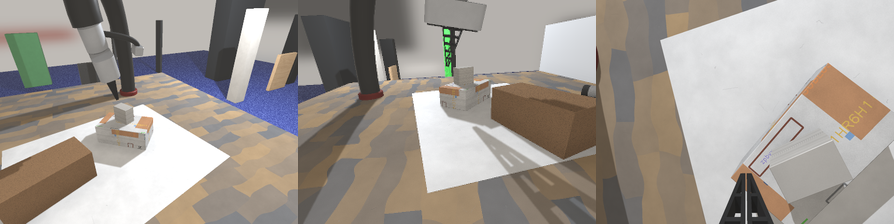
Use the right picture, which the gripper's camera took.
> In terms of distance from the camera, by what margin does the point at (603, 35) exceed the point at (791, 208), in inches? No need to be exact.
It's 4 in farther away.
> From where this photo was taken, how far away is the point at (791, 93), in inches? No need to be exact.
I'd estimate 9 in.
> Estimate the real-world distance between the block seen at (807, 166) and the point at (791, 208). Answer in inches. No need to be exact.
3 in or so.
> What is the distance between the camera and the box seen at (836, 117), in inches? No need to be exact.
It's 7 in away.
> Length of the straight line joining the point at (599, 73) and the box seen at (836, 117), in inches? No need to be exact.
roughly 14 in
